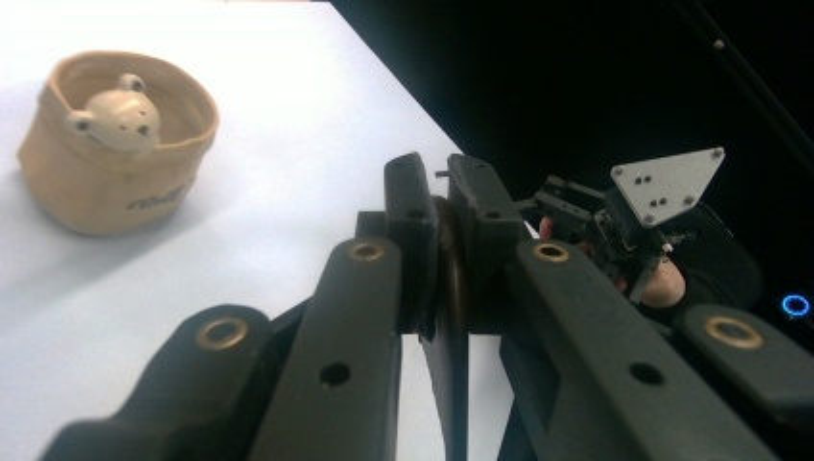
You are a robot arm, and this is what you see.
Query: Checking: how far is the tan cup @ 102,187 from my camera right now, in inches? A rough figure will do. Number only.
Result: 8
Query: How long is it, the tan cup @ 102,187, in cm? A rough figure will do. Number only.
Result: 11
